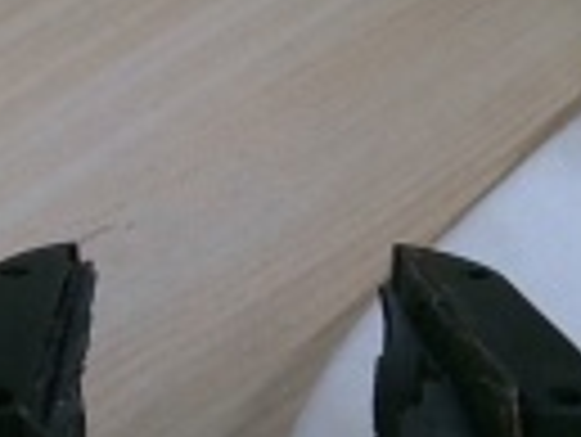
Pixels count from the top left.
Prompt: Depth of the spot at x=380, y=200 from the viewer?
Response: Roughly 16.9 centimeters from the viewpoint.

Prompt: How far is the spot at x=20, y=204 from me, looking through this camera?
Response: Roughly 15.2 centimeters from the viewpoint.

Prompt: From the spot at x=218, y=344, how far is the spot at x=380, y=200?
Response: Close to 4.0 centimeters.

Prompt: Would the spot at x=484, y=277 be farther from the viewpoint than the spot at x=83, y=182?
Response: no

Prompt: Find the distance between the spot at x=218, y=344 and the camera.
Response: About 14.7 centimeters.

Prompt: From where the camera stands, is the spot at x=565, y=385 or the spot at x=87, y=11 closer?
Response: It's the spot at x=565, y=385.

